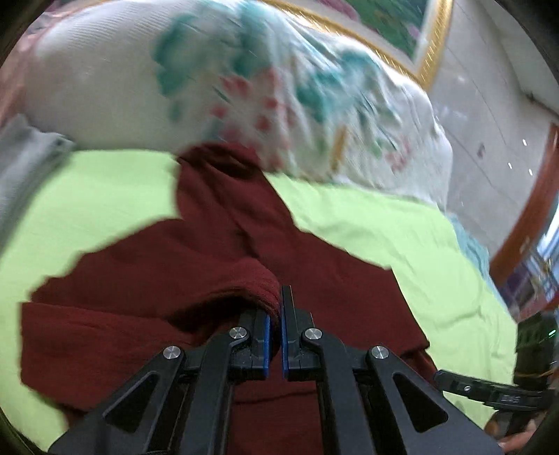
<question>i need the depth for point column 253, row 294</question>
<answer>That's 10.1 cm.</answer>
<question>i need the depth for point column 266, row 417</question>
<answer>That's 14.1 cm.</answer>
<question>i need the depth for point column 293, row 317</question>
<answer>That's 8.9 cm.</answer>
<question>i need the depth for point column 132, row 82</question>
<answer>That's 26.1 cm.</answer>
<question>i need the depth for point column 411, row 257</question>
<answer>That's 38.9 cm.</answer>
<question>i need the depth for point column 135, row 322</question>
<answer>That's 16.1 cm.</answer>
